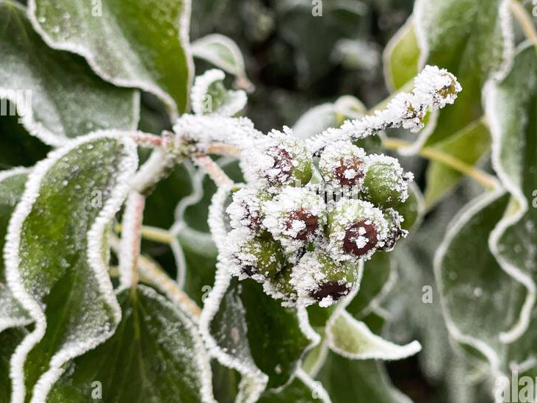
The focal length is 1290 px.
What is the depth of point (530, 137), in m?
0.248
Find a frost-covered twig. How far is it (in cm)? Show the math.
Pixel: (396, 110)
Opposite edges: (310, 151), (457, 81)
Size in the image = √((457 − 310)² + (151 − 81)²) = 163 px
Actual size ≈ 2.3 cm
Distance = focal length × actual size ÷ size in the image = 1290 × 2.3 ÷ 163 = 18.2 cm
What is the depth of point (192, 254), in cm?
23.1
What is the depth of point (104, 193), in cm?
20.2
